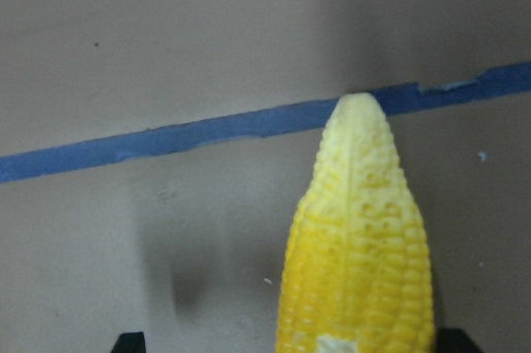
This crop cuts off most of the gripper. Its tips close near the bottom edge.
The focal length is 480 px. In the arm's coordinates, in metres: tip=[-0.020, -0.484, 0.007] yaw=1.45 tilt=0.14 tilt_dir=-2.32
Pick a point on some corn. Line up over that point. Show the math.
Corn: at (361, 295)
Spot straight below the gripper: (287, 342)
Error right in the image ≈ 0.021 m
Error up in the image ≈ 0.025 m
Image right, in the arm's axes = (cos(yaw), sin(yaw)) = (cos(1.45), sin(1.45)) = (0.121, 0.993)
Image up, in the arm's axes = (-sin(yaw), cos(yaw)) = (-0.993, 0.121)
Move = error right × image right + error up × image up = 0.021 × (0.121, 0.993) + 0.025 × (-0.993, 0.121) = (-0.022, 0.024) m
New position = tip + move = (-0.020, -0.484) + (-0.022, 0.024) = (-0.042, -0.460) m
Length of the move = √((-0.022)² + 0.024²) = 0.033 m
Lined up before moving (within 0.02 m)? 0.033 ≥ 0.02, so no
